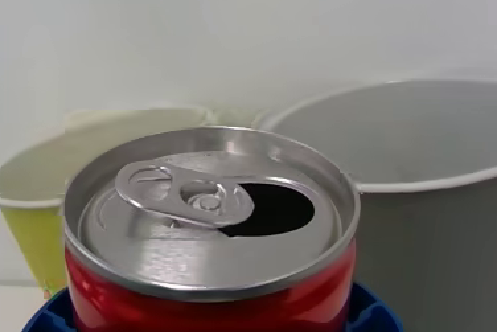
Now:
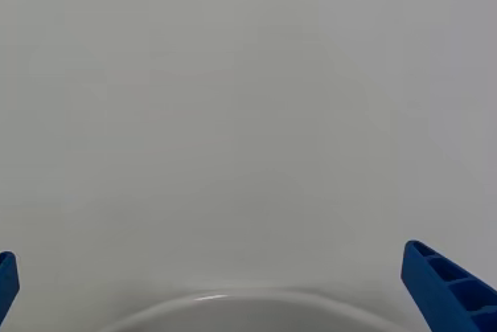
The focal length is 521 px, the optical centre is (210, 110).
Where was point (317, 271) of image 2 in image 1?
[435, 57]
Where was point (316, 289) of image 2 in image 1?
[434, 69]
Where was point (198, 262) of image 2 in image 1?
[367, 54]
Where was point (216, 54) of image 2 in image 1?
out of view
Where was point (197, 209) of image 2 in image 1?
[368, 19]
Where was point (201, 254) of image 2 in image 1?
[369, 48]
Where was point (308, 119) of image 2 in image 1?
out of view
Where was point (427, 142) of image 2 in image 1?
out of view
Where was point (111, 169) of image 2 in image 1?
out of view
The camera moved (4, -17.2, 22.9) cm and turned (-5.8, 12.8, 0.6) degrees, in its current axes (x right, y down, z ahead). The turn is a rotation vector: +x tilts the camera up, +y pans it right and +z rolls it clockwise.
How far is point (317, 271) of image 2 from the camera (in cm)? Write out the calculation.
Match in image 1: (435, 57)
Lens distortion: small
Corrected for the turn = (435, 57) rotated by (5.8, -12.8, -0.6) degrees = (309, 7)
Disparity in y = 7 - 271 = -264 px
Pixels from centre = 7 - 110 = -103 px
Depth = (focal length * move down - pixels from centre * move ahead) / disparity = (521 * (-17.2) - (-103) * 22.9) / (-264) = (-8961.2 - (-2358.7)) / (-264) = -6602.5 / (-264) = 25.0 cm
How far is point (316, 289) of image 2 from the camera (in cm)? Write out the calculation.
Match in image 1: (434, 69)
Lens distortion: small
Corrected for the turn = (434, 69) rotated by (5.8, -12.8, -0.6) degrees = (307, 18)
Disparity in y = 18 - 289 = -271 px
Pixels from centre = 18 - 110 = -92 px
Depth = (focal length * move down - pixels from centre * move ahead) / disparity = (521 * (-17.2) - (-92) * 22.9) / (-271) = (-8961.2 - (-2106.8)) / (-271) = -6854.4 / (-271) = 25.3 cm
